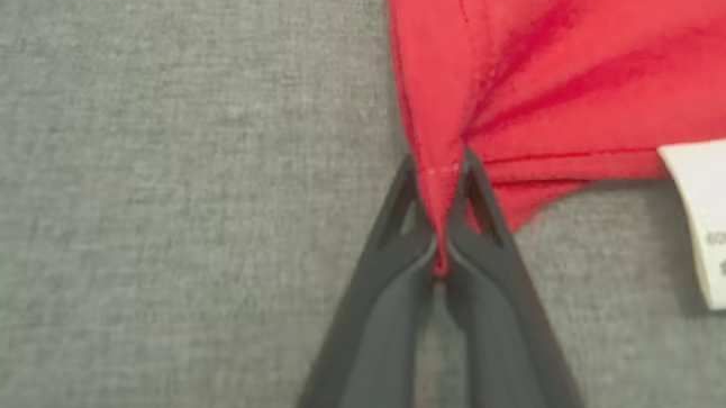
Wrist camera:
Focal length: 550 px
Checking: how far is the point at (230, 101) from my camera right now? Roughly is fine. Answer: Approx. 11 centimetres
Not the pixel distance, the real one: how far is the point at (230, 101) from the point at (624, 16)? Roughly is fine. Answer: Approx. 9 centimetres
Calculate the distance from the point at (465, 189) to the point at (53, 119). Roughly is fine. Answer: Approx. 8 centimetres
